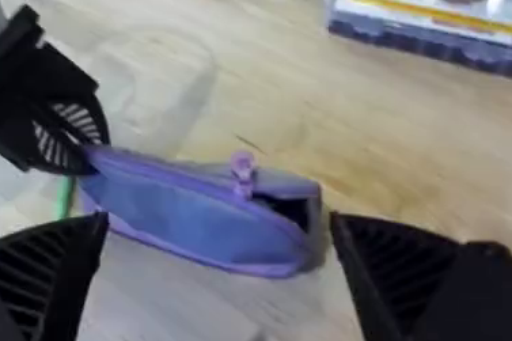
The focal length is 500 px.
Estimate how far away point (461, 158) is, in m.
0.430
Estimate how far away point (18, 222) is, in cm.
50.1
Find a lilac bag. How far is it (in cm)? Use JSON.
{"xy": [226, 213], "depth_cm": 36.2}
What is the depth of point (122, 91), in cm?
54.4
